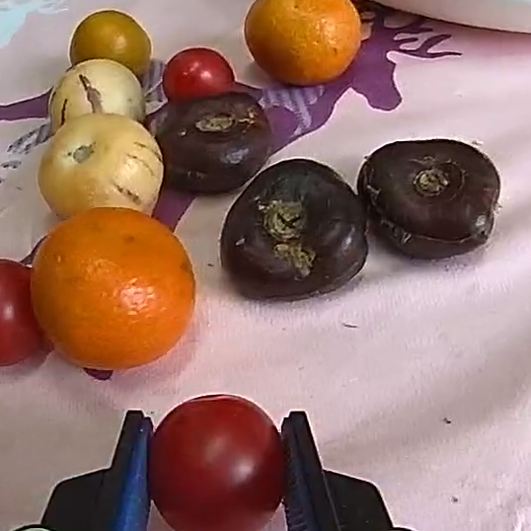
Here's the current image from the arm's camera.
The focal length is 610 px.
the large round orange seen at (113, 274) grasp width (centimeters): 4.3
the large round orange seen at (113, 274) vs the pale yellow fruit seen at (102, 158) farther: pale yellow fruit
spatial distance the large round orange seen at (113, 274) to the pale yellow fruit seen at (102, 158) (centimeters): 5.7
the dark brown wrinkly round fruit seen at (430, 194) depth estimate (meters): 0.168
